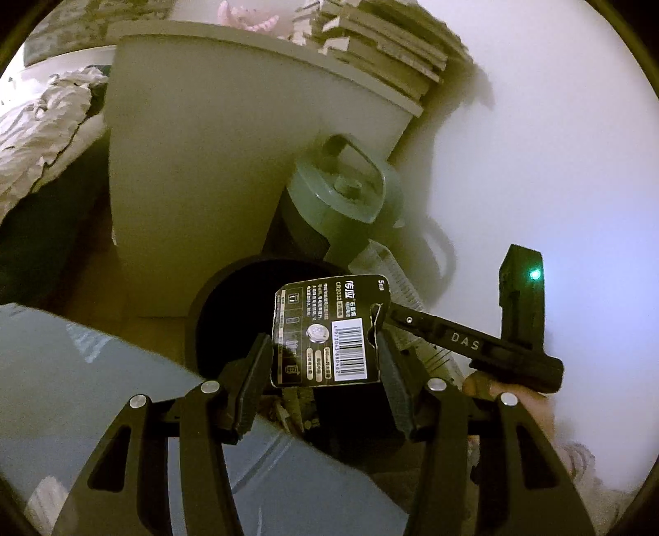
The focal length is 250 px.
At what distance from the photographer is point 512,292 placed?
6.35 inches

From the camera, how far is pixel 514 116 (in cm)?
27.7

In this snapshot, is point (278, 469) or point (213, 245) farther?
point (213, 245)

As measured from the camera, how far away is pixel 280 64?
0.291m

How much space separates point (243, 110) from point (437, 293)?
47.0cm

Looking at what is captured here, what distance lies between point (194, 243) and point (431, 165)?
52.8 centimetres

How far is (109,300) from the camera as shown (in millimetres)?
565

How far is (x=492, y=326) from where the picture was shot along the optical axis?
34.2 centimetres

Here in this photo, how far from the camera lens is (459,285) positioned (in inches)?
15.86

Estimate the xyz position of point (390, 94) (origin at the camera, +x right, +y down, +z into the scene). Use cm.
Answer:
(12.3, -33.8, 37.4)

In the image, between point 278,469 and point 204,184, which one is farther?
point 204,184

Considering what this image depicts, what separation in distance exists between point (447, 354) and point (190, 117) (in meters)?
0.601

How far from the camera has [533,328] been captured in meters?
0.140

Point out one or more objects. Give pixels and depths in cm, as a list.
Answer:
- barcode (350, 350): 11.9 cm
- pale cabinet (231, 136): 36.3 cm
- round black trash bin (231, 313): 30.2 cm

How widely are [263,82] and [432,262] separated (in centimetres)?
43.7

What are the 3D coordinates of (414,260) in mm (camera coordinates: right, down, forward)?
(181, -30, 491)

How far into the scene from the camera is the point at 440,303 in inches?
17.11

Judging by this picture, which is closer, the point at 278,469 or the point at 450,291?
the point at 278,469
